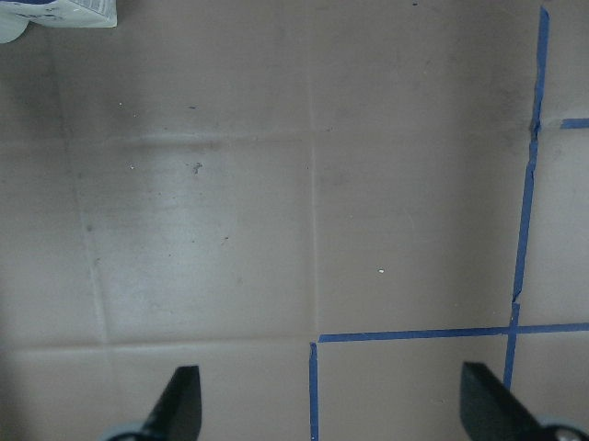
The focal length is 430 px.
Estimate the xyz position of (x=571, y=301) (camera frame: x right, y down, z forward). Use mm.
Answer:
(321, 93, 494)

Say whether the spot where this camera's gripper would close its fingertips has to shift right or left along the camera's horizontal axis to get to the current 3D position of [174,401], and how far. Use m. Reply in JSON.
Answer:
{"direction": "left", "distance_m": 0.047}

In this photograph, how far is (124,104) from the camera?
0.43 metres

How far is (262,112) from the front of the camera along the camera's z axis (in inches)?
17.07

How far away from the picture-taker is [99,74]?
16.64 inches

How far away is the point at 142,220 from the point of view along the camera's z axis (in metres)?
0.46

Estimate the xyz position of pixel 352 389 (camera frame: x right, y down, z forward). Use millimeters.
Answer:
(70, 205, 524)

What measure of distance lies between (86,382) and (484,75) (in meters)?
0.57

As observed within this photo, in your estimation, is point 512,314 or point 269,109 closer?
point 269,109

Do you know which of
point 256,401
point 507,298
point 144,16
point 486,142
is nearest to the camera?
point 144,16

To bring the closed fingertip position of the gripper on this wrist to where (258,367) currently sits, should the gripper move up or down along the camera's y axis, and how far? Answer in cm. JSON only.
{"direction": "down", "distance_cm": 11.7}

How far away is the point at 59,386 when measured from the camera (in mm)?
519

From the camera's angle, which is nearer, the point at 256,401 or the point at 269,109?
the point at 269,109

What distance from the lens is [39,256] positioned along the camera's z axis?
1.553ft

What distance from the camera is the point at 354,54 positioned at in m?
0.42

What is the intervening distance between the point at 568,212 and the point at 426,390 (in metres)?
0.26

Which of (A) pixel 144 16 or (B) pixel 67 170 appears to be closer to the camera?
(A) pixel 144 16

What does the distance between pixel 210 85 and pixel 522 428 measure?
1.300 ft

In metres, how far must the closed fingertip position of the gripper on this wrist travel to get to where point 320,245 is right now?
0.31

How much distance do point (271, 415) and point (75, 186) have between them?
0.36m

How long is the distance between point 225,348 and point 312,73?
1.067 ft

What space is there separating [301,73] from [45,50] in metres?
0.25

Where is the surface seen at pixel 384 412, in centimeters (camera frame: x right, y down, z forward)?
(11.0, 24.0, 53.4)

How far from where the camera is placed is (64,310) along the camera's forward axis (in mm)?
491

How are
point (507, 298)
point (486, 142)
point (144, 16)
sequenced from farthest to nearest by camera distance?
1. point (507, 298)
2. point (486, 142)
3. point (144, 16)

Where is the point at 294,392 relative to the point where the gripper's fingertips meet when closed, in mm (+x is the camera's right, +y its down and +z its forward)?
(-15, 152, 364)

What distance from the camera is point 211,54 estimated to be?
41.9cm
